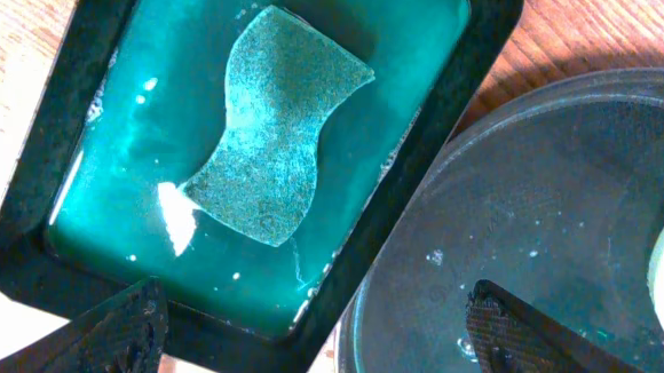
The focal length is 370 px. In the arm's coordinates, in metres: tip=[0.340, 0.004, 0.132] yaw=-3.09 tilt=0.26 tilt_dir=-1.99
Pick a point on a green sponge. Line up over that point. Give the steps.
Green sponge: at (270, 157)
Going straight down, the gripper lands at: (290, 171)
Error right in the image ≈ -0.012 m
Error up in the image ≈ 0.011 m
Image right, in the arm's axes = (cos(yaw), sin(yaw)) = (cos(-3.09), sin(-3.09)) = (-0.999, -0.052)
Image up, in the arm's axes = (-sin(yaw), cos(yaw)) = (0.052, -0.999)
Move = error right * image right + error up * image up = -0.012 * (-0.999, -0.052) + 0.011 * (0.052, -0.999) = (0.013, -0.010) m
Goal = tip + move = (0.340, 0.004) + (0.013, -0.010) = (0.353, -0.006) m
Distance to move = sqrt(0.013^2 + (-0.010)^2) = 0.016 m
Lined up before the move (within 0.02 m)? 0.016 < 0.02, so yes
